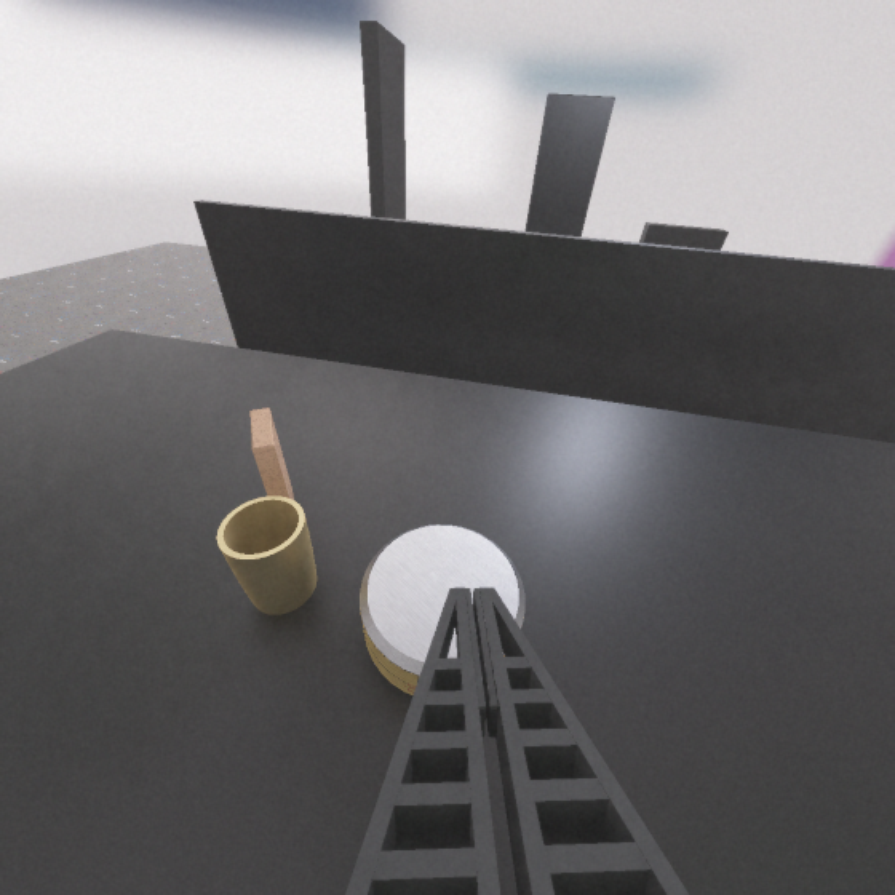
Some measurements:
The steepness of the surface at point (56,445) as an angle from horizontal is 0°.
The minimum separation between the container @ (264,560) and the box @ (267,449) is 1.8 centimetres.
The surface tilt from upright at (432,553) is 90°.
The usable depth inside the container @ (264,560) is 5.2 centimetres.
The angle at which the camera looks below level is 38°.
